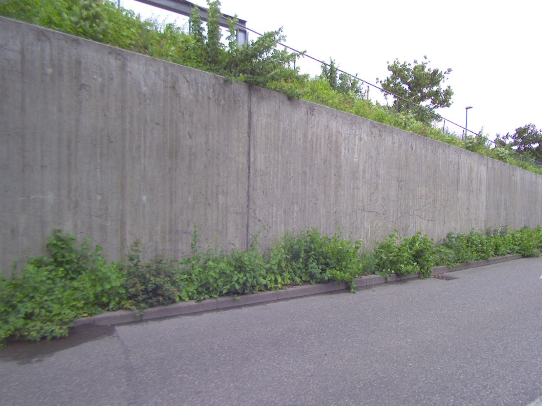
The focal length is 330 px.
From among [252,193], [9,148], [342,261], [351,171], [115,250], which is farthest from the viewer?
[351,171]

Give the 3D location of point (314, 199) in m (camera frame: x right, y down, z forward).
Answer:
(1.00, -0.07, 7.54)

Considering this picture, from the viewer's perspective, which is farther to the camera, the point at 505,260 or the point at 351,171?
the point at 505,260

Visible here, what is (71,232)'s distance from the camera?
17.3ft

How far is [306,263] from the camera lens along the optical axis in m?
6.00

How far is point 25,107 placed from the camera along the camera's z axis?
16.4 ft

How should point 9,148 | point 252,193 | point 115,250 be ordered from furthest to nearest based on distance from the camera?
point 252,193
point 115,250
point 9,148

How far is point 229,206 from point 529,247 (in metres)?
10.2

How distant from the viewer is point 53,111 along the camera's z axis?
5153mm

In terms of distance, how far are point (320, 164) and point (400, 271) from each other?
2.81 metres

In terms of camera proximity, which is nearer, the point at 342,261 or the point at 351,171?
the point at 342,261

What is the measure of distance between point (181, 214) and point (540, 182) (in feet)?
59.4

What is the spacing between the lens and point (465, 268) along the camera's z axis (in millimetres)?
7761

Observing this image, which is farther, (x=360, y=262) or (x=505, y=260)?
(x=505, y=260)

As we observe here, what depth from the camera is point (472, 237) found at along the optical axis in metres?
9.24

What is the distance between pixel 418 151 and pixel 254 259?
6.69m

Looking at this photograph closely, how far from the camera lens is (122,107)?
558 cm

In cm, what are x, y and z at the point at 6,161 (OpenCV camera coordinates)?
(-366, -55, 491)

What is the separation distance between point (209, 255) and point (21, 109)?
11.4ft

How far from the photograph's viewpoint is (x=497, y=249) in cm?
962

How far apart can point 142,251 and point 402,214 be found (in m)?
6.83

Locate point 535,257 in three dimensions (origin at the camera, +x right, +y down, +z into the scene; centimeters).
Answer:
(795, 158, 946)

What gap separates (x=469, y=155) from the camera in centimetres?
1118
